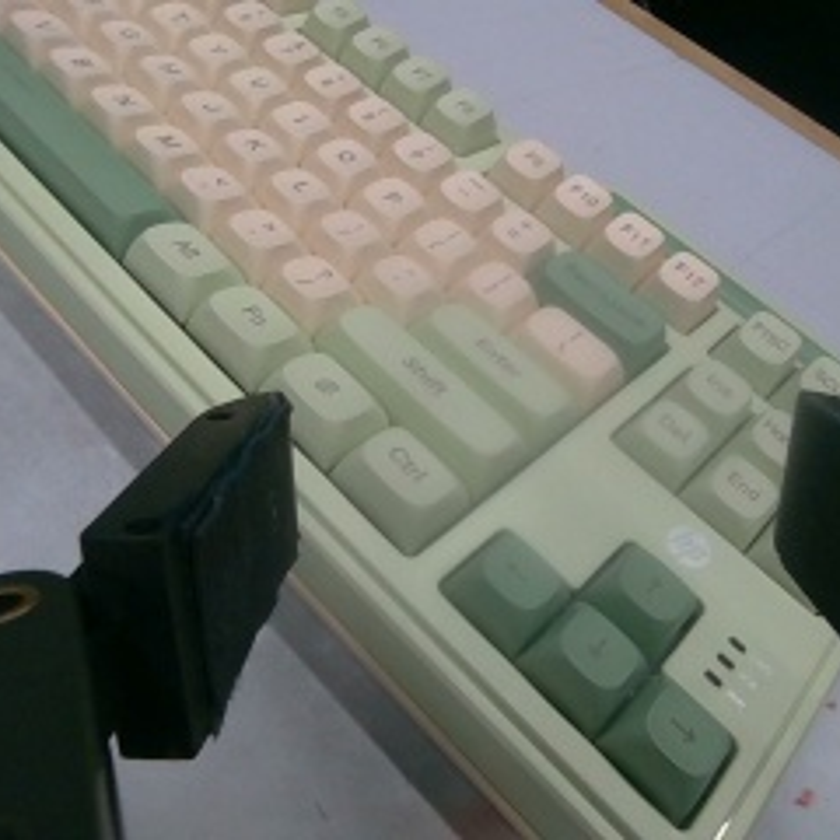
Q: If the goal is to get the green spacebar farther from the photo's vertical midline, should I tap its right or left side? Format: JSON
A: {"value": "right"}
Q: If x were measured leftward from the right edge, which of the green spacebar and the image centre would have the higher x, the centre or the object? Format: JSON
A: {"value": "the object"}
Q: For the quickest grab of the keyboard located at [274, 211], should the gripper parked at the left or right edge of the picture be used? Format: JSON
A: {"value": "left"}
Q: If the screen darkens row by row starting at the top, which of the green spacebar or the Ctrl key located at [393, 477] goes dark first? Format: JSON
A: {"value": "the green spacebar"}
